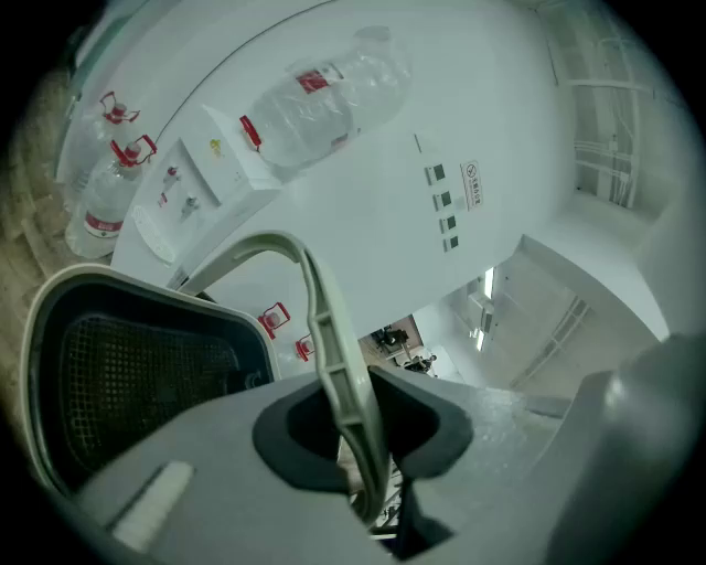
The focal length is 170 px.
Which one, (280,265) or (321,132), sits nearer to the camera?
(321,132)

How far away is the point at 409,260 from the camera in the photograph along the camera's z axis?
2.794ft

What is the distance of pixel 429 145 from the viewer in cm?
54.5

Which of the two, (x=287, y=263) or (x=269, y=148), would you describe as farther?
(x=287, y=263)

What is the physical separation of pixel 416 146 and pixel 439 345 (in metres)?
5.522

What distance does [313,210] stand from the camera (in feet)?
2.105

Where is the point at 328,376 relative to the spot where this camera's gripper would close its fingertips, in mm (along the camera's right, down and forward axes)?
(-23, -2, -26)

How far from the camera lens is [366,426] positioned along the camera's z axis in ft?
0.243

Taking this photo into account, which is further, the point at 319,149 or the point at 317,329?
the point at 319,149

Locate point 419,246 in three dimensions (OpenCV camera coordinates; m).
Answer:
(0.328, -0.187, 0.813)

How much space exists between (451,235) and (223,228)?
1.015 metres

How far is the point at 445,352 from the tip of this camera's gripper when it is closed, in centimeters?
568.1

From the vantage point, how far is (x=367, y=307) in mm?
986

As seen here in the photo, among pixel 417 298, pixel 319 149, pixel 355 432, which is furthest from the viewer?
pixel 417 298

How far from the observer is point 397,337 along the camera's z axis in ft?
15.625

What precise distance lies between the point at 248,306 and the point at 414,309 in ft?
3.363

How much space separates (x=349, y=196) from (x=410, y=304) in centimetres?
73.7

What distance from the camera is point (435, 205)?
2.302 feet

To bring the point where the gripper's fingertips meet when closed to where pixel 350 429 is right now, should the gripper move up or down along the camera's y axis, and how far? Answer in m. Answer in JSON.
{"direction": "down", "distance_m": 0.031}

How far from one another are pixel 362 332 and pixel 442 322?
4.344 meters

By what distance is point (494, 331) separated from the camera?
11.367 ft

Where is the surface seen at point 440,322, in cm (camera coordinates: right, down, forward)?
(250.4, 117.8, 453.6)

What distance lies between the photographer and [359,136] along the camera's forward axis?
1.663 ft

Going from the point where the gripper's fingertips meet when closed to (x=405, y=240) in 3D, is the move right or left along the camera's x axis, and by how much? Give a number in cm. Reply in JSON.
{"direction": "right", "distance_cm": 23.4}

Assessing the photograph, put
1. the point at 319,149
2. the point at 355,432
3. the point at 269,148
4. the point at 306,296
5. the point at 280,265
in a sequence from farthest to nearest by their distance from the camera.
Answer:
the point at 306,296, the point at 280,265, the point at 319,149, the point at 269,148, the point at 355,432

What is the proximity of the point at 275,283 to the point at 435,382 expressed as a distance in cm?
85.3

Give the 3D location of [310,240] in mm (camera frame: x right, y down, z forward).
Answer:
(-200, -190, 708)
